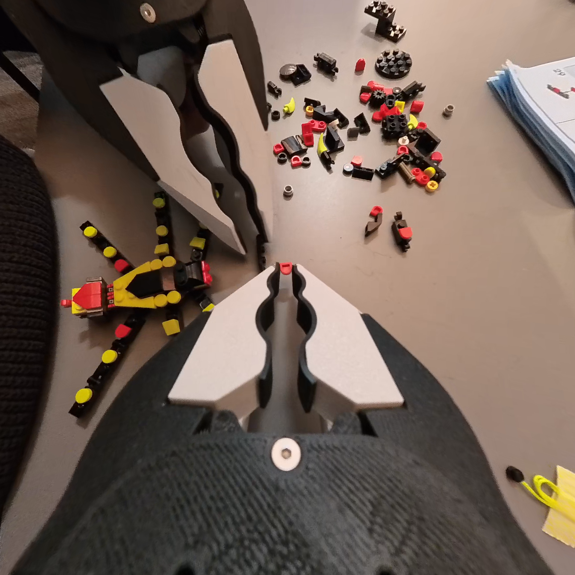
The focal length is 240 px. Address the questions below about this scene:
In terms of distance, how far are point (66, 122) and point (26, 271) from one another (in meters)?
0.156

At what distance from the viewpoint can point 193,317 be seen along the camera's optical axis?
0.541 feet

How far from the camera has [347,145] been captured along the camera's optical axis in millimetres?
200

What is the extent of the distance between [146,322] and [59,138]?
19.0cm

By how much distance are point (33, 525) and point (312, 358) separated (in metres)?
0.195

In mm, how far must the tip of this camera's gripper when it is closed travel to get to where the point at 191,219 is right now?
89

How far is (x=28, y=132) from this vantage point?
114.4 centimetres

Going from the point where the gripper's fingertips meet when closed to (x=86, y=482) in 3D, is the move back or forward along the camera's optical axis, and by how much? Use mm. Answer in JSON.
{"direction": "back", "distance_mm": 104}

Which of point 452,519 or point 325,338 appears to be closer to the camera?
point 452,519

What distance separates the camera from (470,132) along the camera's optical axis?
200 mm

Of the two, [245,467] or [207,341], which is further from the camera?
[207,341]

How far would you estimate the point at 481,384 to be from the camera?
5.83 inches

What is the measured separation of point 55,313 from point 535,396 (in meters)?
0.315

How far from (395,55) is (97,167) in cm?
28.3

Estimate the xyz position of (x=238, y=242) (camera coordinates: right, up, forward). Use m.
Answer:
(-0.031, 0.029, 0.156)

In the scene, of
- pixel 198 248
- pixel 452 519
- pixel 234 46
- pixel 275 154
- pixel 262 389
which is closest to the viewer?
pixel 452 519

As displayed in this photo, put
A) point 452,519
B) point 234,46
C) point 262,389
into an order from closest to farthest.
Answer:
point 452,519 < point 262,389 < point 234,46

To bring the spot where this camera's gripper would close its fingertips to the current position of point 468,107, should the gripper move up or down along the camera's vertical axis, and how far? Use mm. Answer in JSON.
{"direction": "up", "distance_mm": 140}

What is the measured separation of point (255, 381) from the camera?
69 mm

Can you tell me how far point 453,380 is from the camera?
0.149 meters

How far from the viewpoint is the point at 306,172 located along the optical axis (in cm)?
19.4

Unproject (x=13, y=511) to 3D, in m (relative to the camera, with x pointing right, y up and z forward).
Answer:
(-0.156, -0.127, 0.137)

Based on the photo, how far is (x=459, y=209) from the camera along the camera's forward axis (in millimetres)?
181

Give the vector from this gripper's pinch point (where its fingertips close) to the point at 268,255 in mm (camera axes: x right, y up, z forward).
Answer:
(-14, 9, 23)

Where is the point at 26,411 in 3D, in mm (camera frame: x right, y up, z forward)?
(-153, -73, 142)

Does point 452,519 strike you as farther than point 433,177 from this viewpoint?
No

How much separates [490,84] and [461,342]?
9.10 inches
